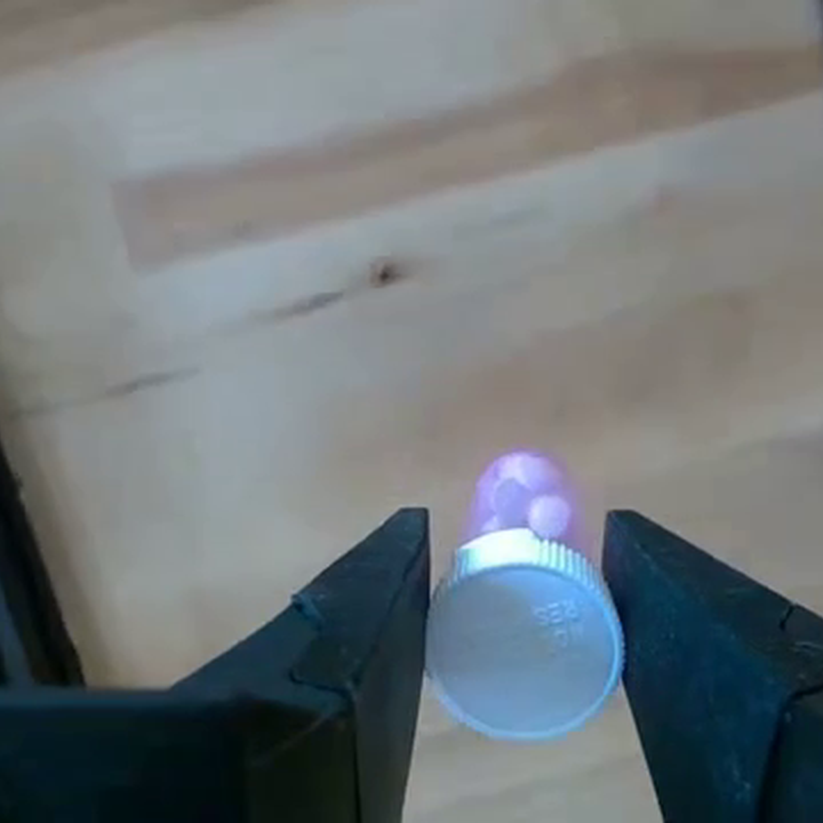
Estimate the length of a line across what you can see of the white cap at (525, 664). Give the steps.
Physical size ≈ 2.6 cm
Endpoints: (525, 529), (525, 739)
Size in pixels = 739 − 529 = 210 px
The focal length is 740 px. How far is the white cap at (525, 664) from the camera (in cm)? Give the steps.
Distance = focal length × physical size ÷ size in pixels = 740 × 2.6 ÷ 210 = 9.2 cm
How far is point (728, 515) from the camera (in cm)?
21.4
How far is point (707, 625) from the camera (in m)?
0.074
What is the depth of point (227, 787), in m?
0.035
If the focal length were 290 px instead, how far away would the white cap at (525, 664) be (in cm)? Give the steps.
Distance = focal length × physical size ÷ size in pixels = 290 × 2.6 ÷ 210 = 3.6 cm
